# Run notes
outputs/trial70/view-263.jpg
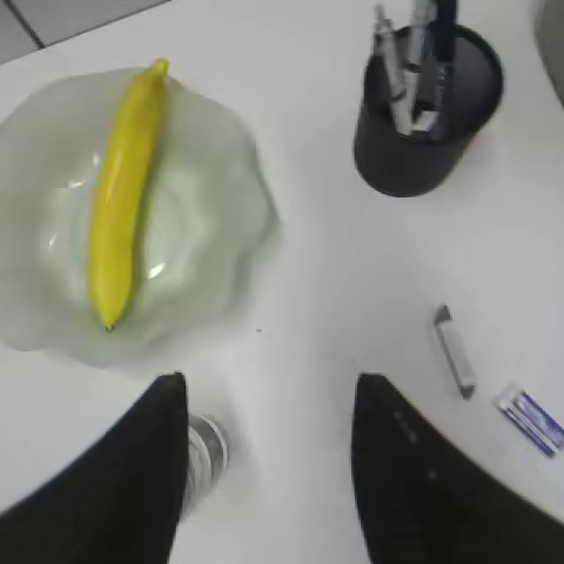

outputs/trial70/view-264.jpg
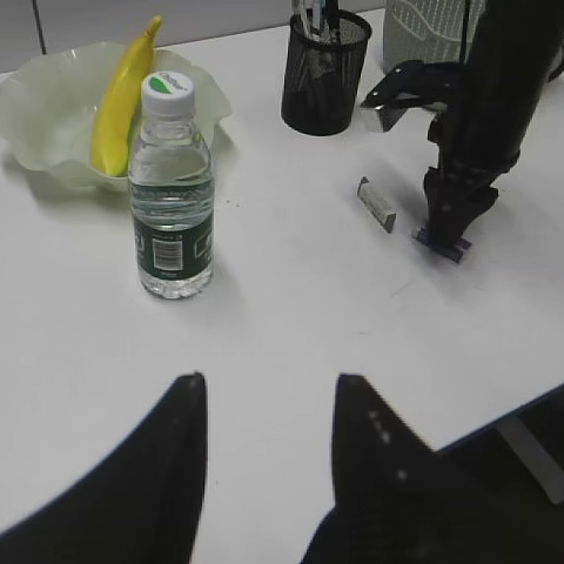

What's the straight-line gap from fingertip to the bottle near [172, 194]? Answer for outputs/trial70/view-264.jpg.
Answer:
My estimate: 0.272 m.
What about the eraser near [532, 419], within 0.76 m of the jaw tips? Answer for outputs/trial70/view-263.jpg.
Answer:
yes
